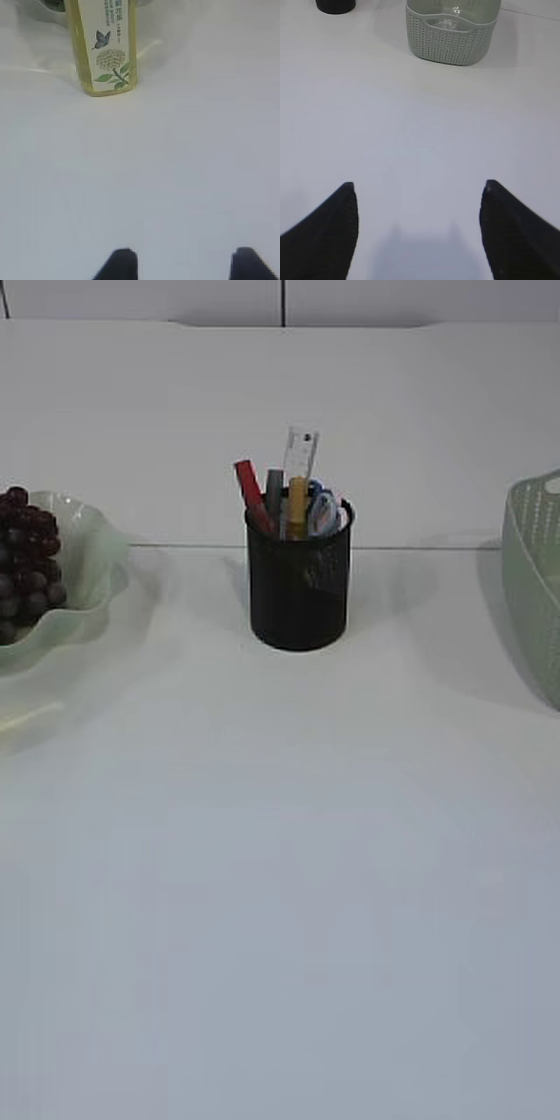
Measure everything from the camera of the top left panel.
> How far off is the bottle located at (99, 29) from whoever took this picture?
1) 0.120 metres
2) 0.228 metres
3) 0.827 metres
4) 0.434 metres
4
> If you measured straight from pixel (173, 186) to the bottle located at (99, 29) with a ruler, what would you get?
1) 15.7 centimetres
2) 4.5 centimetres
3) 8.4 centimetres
1
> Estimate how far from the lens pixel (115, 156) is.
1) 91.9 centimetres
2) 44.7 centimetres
2
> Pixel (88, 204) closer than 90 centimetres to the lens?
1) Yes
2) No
1
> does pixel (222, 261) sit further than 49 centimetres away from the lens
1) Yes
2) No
2
